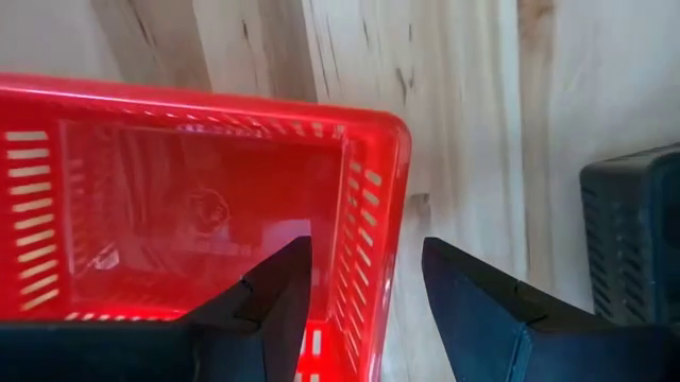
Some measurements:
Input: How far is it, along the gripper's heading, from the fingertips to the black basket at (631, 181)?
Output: about 2.9 centimeters
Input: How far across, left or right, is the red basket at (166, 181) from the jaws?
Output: 8.9 centimeters left
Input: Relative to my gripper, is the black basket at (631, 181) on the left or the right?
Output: right
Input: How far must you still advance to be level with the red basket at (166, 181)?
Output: about 4.8 centimeters
